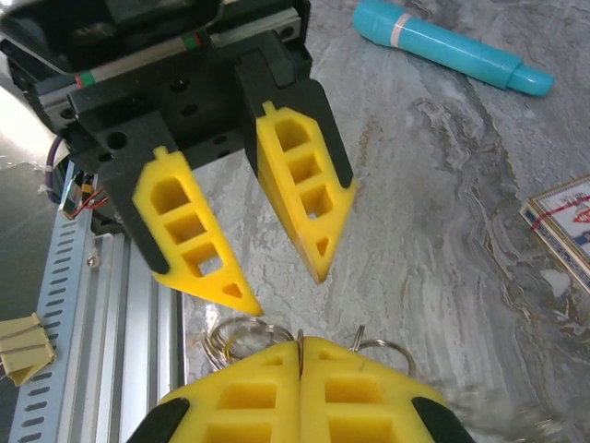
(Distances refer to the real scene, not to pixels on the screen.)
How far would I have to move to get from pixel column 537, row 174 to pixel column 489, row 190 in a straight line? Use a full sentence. The 3D distance between pixel column 537, row 174 and pixel column 489, row 190 comes to 4.6 centimetres.
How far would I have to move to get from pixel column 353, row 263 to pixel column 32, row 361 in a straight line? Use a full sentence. The 3D distance between pixel column 353, row 263 and pixel column 32, row 361 comes to 27.2 centimetres.
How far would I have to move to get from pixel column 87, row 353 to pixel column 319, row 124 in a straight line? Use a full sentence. The 3D distance between pixel column 87, row 353 and pixel column 319, row 124 comes to 29.0 centimetres.
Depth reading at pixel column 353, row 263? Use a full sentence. In this image, the depth of pixel column 353, row 263 is roughly 30.3 centimetres.
